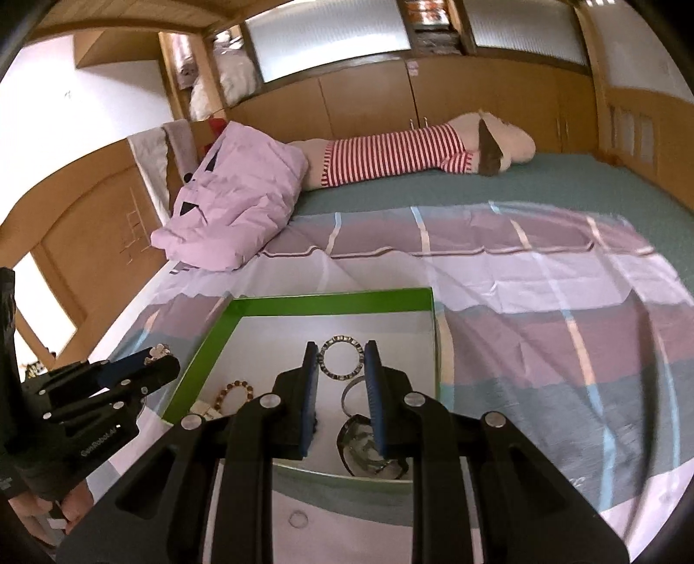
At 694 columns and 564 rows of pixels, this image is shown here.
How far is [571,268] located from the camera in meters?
0.324

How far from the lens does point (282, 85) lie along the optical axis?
95.8 centimetres

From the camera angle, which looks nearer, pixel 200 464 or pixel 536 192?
pixel 200 464

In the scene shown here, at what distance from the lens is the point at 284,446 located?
6.2 cm

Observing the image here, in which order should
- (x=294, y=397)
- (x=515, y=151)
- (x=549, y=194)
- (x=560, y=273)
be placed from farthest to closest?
(x=515, y=151), (x=549, y=194), (x=560, y=273), (x=294, y=397)

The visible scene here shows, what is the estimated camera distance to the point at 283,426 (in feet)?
0.224

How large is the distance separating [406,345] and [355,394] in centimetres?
8.6

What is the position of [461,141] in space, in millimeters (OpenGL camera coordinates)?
(404, 480, -753)

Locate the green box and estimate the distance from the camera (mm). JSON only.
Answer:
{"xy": [330, 302], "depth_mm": 321}

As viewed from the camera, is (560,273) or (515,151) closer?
(560,273)

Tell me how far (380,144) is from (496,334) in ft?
2.656

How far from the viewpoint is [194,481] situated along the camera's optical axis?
45 millimetres

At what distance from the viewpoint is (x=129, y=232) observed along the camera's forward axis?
1.865 feet

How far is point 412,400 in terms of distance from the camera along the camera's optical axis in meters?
0.077

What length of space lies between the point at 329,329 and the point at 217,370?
0.163 m

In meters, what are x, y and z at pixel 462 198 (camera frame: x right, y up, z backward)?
(0.311, 0.218, -0.623)

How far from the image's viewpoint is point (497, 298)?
0.329 metres

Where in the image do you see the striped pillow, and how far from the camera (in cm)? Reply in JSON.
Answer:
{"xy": [391, 161], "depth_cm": 85.8}

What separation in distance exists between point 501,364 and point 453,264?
21.1cm
